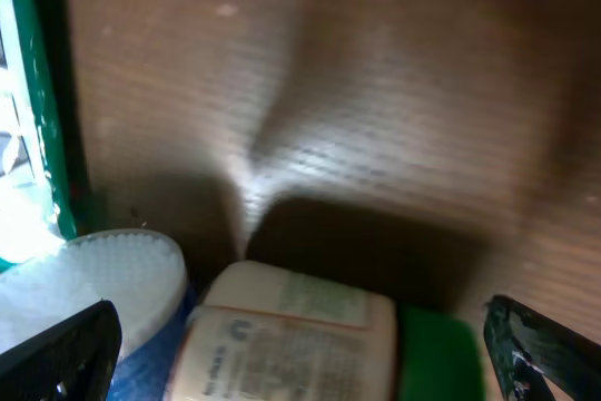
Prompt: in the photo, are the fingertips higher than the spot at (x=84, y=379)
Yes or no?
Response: Yes.

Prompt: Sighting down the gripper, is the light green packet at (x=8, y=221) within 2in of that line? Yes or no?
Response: no

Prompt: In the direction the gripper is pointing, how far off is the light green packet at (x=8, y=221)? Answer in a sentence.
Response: Counting only the direction the gripper points, the light green packet at (x=8, y=221) is ahead of the jaw tips by 6.4cm.

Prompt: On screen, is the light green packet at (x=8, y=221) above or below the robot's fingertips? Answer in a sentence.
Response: The light green packet at (x=8, y=221) appears above the robot's fingertips in the camera image.

